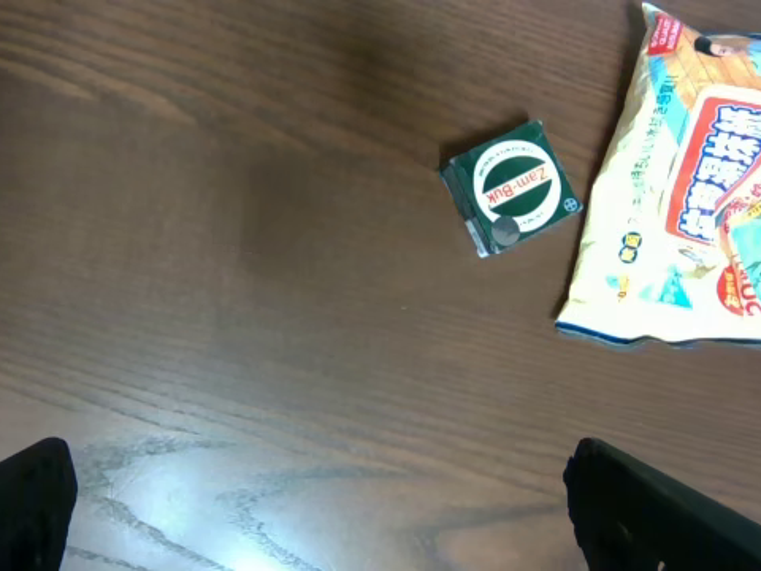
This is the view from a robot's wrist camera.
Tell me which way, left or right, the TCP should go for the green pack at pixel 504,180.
Going by the photo, right.
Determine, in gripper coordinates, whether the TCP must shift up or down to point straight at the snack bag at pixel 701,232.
Go down.
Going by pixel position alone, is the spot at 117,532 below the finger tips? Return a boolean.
True.
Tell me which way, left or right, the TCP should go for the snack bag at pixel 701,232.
Going by the photo, right.
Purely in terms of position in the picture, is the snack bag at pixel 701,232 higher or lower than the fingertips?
In the picture, the snack bag at pixel 701,232 appears higher than the fingertips.
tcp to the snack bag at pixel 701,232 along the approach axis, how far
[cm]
20.9 centimeters in the pointing direction.
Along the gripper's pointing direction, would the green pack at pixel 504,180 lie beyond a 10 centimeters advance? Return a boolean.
True
